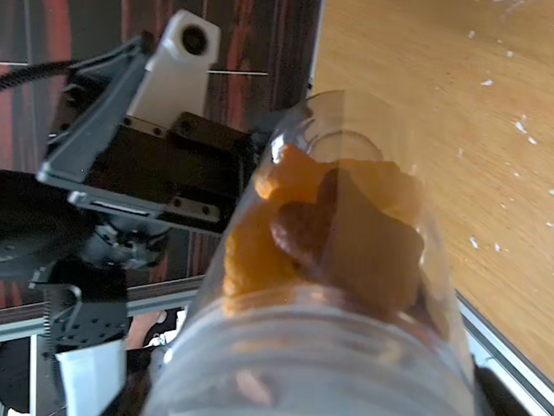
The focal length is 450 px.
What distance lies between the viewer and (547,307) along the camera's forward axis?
34.7 cm

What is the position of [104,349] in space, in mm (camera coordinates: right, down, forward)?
(-145, 108, 409)

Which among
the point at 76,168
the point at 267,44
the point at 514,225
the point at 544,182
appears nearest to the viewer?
the point at 76,168

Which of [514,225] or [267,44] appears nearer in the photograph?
[514,225]

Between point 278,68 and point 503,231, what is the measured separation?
0.451 metres

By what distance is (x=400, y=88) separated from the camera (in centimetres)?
47.5

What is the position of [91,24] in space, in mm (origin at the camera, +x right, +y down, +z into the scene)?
(-248, -232, 589)

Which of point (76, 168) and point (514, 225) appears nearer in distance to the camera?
point (76, 168)

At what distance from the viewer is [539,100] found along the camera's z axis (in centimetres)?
32.9

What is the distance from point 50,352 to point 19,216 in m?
0.167

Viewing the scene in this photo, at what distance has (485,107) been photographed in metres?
0.375

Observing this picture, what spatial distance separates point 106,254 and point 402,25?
0.361 m

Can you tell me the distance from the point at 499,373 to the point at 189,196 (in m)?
0.306

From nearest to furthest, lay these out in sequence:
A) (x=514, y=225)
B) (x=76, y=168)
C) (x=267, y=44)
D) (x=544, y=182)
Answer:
(x=76, y=168)
(x=544, y=182)
(x=514, y=225)
(x=267, y=44)

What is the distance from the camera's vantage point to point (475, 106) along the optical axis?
38.4 cm

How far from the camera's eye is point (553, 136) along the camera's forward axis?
12.73 inches

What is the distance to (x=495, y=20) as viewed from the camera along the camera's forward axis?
0.354 meters

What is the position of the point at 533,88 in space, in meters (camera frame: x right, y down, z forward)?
(0.202, -0.088, 0.332)

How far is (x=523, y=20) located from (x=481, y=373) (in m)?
0.330

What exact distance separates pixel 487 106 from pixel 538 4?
0.282 ft

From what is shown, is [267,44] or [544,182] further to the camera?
[267,44]

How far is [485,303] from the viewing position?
1.323 feet

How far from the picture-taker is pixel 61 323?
36.6 centimetres
